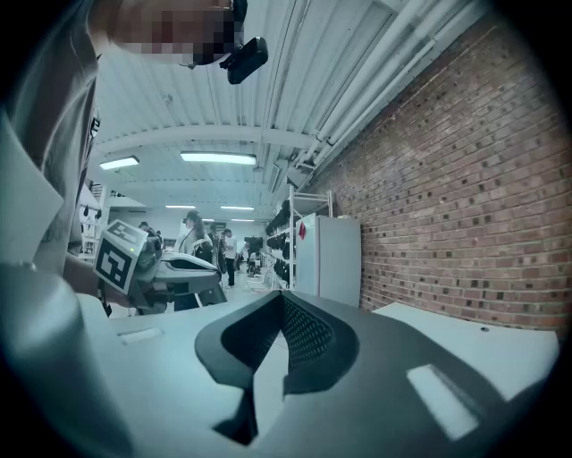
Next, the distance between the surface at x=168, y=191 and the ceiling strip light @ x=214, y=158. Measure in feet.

I get 11 ft.

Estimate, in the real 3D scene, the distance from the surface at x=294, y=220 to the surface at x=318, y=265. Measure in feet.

It's about 3 ft.

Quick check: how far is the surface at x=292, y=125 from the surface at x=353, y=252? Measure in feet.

Around 6 ft.

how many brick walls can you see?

just one

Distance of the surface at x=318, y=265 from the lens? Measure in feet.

It's roughly 4 ft from the lens.

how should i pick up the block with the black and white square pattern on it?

grip it by the edges, without covering or scratching the pattern

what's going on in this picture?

it's a fisheye view of a busy indoor workspace, with someone close by on the left, people further back, a tall pale cabinet and strip lights overhead.

